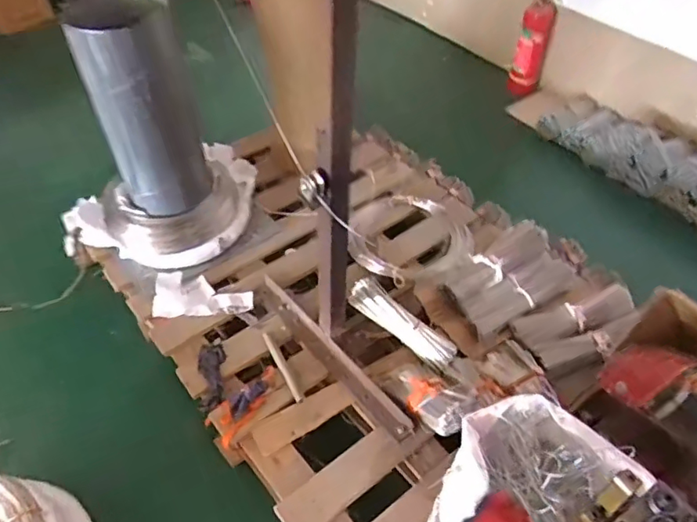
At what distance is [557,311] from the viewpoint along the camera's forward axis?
1440mm

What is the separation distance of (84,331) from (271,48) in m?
0.973

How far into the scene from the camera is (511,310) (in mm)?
1504

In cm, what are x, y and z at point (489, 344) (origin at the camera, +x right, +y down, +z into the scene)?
(37.3, 22.3, 147.2)

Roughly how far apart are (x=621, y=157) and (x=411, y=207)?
860 millimetres

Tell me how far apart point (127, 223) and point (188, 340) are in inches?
15.25

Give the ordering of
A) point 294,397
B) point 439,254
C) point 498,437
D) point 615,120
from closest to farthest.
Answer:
point 498,437
point 294,397
point 439,254
point 615,120

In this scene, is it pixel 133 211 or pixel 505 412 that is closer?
pixel 505 412

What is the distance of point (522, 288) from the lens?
1546mm

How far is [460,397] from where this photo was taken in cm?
125.1

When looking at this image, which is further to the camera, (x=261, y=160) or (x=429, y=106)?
(x=429, y=106)

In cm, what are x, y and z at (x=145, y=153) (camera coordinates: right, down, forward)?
(-52.5, -27.9, 143.1)

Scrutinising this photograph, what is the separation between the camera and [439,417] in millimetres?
1248

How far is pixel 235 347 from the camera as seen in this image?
57.56 inches

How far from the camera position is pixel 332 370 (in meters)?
1.425

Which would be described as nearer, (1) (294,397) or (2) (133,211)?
(1) (294,397)

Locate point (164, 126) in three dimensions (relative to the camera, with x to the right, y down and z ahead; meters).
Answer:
(-0.496, -0.364, 1.496)

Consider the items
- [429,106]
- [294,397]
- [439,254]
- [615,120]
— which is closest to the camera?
[294,397]

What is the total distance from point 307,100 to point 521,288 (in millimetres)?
833

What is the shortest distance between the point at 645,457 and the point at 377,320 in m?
0.708

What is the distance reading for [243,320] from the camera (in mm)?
1511

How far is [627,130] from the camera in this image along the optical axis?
199.5 centimetres
